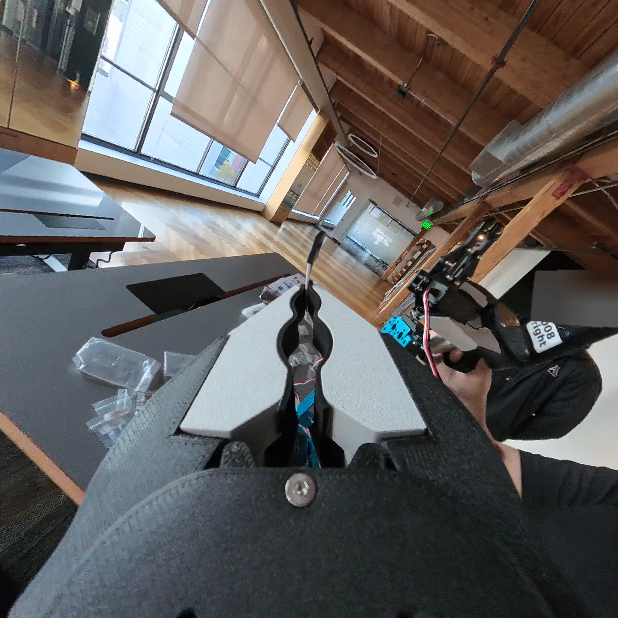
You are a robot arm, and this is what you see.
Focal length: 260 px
What's the camera depth reading for the black plate located at <173, 291>?
65.6 centimetres
Looking at this photo, what's the depth of the dark table located at <83, 301>?
47.7 centimetres
Checking: how far is the assembly located at <461, 257> from my camera right now?
24.0 centimetres
What is the distance between the camera and the point at <483, 72>?
287.8 centimetres
